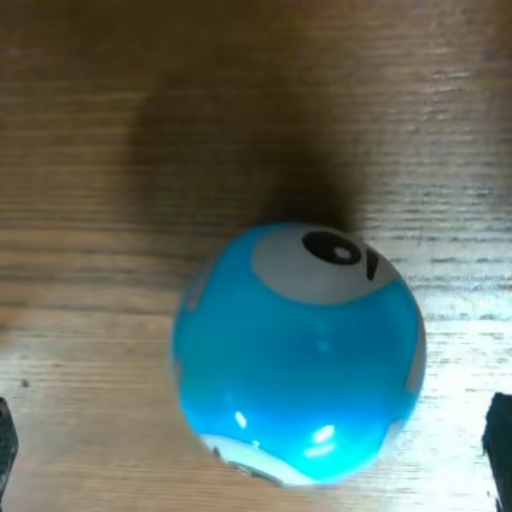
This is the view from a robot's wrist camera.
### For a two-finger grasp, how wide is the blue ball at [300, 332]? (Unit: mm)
Roughly 55 mm

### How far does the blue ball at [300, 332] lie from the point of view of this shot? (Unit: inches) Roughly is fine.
Roughly 3 in

